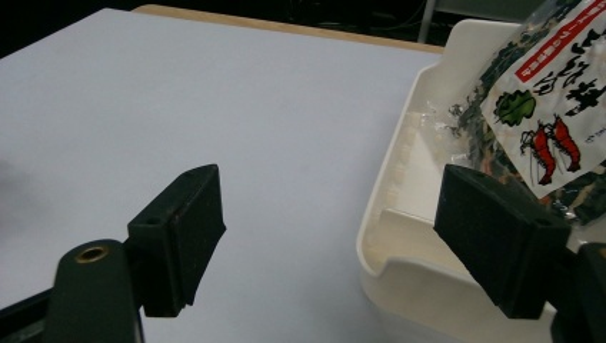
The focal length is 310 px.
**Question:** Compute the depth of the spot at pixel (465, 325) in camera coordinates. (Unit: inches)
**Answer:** 6.5 inches.

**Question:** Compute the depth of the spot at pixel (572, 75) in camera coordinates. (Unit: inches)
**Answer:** 7.4 inches.

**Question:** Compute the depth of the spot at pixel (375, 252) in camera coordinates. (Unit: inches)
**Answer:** 7.6 inches.

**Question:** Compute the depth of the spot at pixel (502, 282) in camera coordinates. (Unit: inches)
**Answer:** 2.8 inches.

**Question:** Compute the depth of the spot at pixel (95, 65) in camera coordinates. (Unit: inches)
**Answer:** 17.0 inches.

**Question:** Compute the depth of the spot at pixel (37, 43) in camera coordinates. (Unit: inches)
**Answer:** 19.1 inches.

